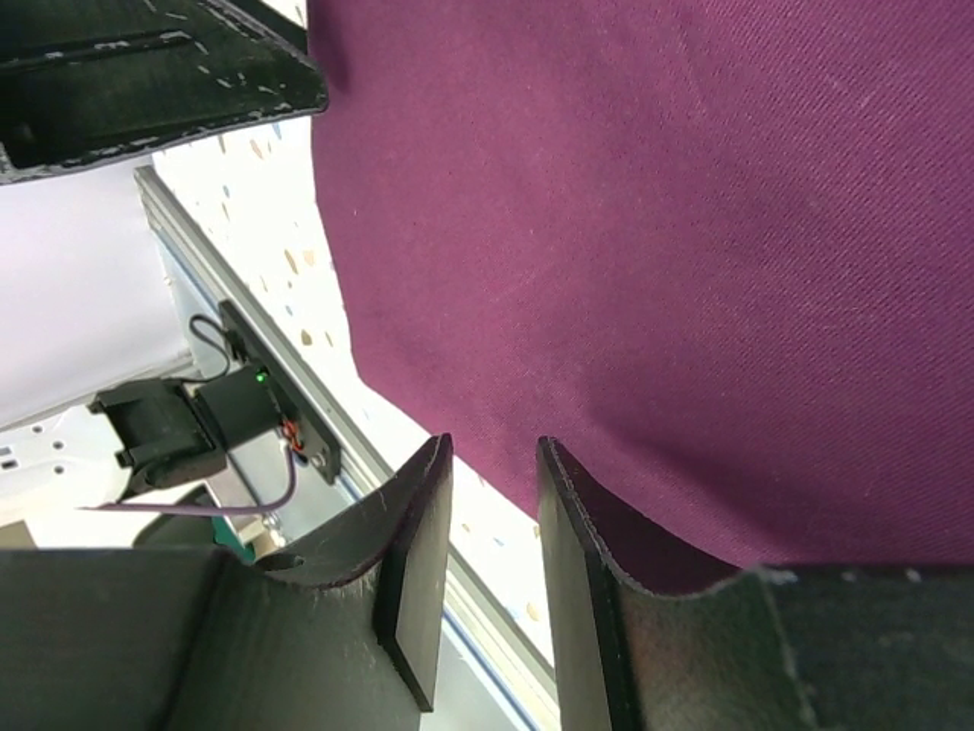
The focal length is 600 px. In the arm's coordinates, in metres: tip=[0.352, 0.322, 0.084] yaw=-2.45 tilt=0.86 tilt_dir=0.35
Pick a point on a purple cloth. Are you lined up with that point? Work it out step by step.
Purple cloth: pixel (658, 235)
Where the gripper would land, going straight down: (563, 404)
Offset right in the picture ≈ 0.020 m
Offset up in the picture ≈ 0.054 m
Picture right, in the arm's axes = (cos(yaw), sin(yaw)) = (cos(-2.45), sin(-2.45)) = (-0.770, -0.638)
Picture up, in the arm's axes = (-sin(yaw), cos(yaw)) = (0.638, -0.770)
Move = offset right · picture right + offset up · picture up = 0.020 · (-0.770, -0.638) + 0.054 · (0.638, -0.770) = (0.019, -0.054) m
New position = tip + move = (0.352, 0.322) + (0.019, -0.054) = (0.371, 0.268) m
Length of the move = √(0.019² + (-0.054)²) = 0.057 m
Lined up (within 0.02 m)? 0.057 ≥ 0.02, so no
